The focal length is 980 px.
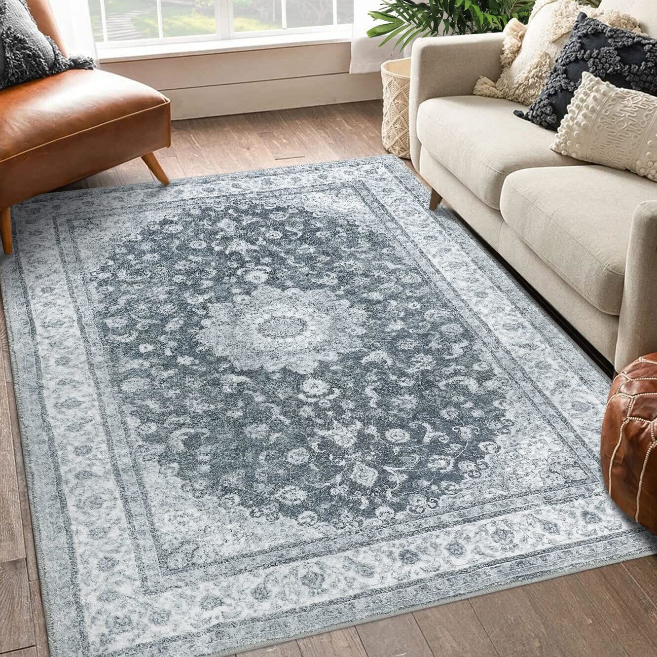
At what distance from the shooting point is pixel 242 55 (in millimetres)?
4735

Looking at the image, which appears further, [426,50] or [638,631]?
[426,50]

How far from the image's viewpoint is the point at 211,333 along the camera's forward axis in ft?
9.94

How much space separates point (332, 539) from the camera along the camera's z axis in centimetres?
226

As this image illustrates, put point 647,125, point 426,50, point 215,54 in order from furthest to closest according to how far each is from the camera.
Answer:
point 215,54, point 426,50, point 647,125

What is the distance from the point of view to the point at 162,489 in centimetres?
242

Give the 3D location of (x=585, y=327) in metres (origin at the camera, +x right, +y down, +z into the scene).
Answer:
(0.73, 0.00, 2.77)

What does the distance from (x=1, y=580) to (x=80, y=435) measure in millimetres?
522

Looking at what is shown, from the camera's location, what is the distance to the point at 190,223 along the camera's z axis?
369 cm

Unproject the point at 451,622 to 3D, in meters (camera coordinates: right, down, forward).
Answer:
(0.25, 0.61, 2.06)

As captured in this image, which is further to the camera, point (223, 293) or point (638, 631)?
point (223, 293)

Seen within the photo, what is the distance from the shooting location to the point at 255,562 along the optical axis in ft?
7.23

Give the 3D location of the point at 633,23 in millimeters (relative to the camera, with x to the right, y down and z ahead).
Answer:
(1028, -1027, 3263)

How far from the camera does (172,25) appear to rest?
4.72m

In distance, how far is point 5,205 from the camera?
11.2 feet

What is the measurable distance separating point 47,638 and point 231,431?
2.47ft

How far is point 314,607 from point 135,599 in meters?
0.38

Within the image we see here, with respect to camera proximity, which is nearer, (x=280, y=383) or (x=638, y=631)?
(x=638, y=631)

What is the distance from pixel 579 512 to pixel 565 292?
0.75 m

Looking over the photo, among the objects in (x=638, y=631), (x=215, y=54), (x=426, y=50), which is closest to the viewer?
(x=638, y=631)

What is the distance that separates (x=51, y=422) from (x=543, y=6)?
227 cm

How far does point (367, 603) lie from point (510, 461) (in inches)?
23.6

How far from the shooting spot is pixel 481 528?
2287 mm
